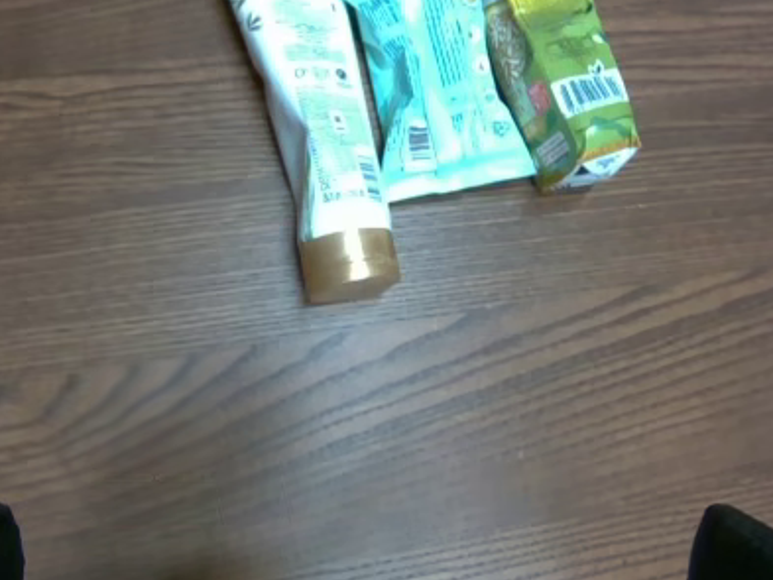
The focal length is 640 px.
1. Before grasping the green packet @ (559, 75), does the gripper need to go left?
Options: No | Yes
No
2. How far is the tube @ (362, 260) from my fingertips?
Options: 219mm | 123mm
219mm
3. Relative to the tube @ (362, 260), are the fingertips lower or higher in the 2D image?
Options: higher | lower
lower
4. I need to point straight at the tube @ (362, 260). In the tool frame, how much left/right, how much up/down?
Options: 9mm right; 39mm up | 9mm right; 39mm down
9mm right; 39mm down
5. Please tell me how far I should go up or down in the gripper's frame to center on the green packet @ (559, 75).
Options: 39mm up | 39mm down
39mm up
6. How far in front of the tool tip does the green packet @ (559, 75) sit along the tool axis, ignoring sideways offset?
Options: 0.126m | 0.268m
0.268m
